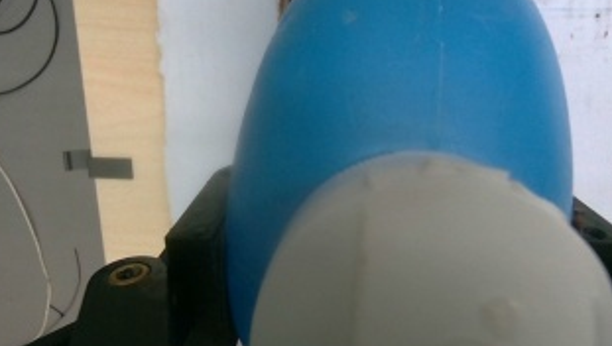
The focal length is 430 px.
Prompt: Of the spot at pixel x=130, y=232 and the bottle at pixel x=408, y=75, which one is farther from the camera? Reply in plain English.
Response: The spot at pixel x=130, y=232 lies farther out.

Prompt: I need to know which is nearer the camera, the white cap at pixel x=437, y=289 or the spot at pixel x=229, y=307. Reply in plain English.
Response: It's the white cap at pixel x=437, y=289.

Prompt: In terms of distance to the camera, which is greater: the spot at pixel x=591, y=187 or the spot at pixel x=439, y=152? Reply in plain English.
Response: The spot at pixel x=591, y=187 sits farther back.

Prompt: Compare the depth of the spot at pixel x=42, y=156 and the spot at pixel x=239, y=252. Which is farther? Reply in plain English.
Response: the spot at pixel x=42, y=156

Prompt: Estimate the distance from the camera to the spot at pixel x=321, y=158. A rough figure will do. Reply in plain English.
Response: It's about 3 inches away.

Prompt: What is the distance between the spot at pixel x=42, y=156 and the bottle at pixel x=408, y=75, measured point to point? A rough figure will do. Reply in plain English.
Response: ~51 inches

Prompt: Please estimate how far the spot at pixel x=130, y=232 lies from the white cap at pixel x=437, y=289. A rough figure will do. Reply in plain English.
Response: Approximately 17 inches.

